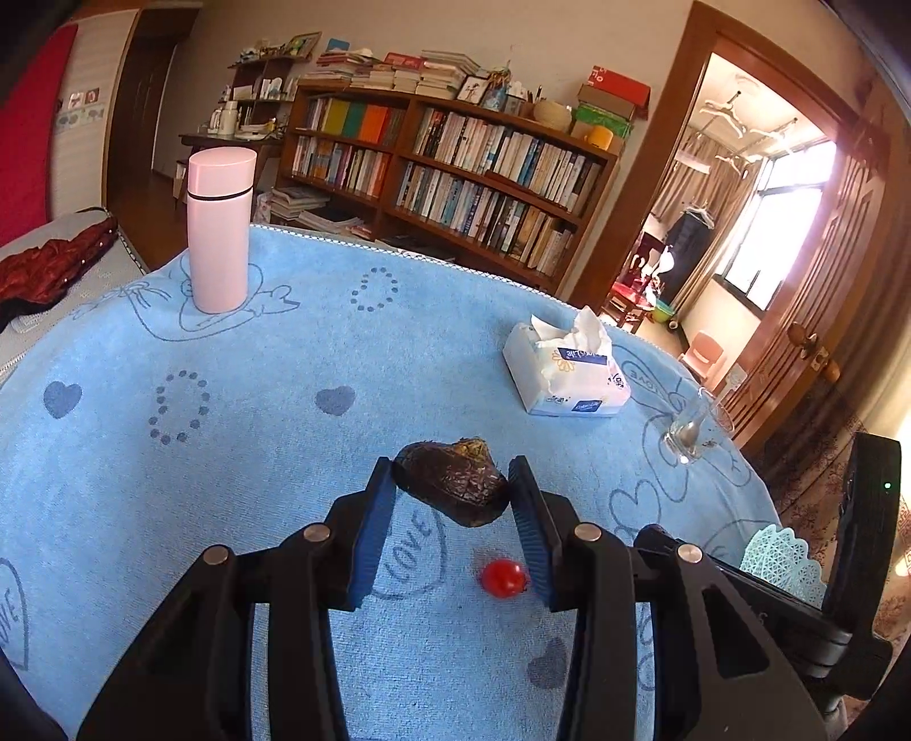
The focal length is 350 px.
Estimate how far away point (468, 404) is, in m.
0.312
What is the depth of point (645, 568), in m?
0.062
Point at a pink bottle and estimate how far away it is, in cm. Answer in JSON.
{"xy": [220, 176], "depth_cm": 20.2}
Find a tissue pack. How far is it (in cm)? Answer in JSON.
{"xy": [558, 382], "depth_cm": 31.6}
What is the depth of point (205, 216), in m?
0.220
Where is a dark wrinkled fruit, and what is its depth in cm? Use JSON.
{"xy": [456, 477], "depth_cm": 10.4}
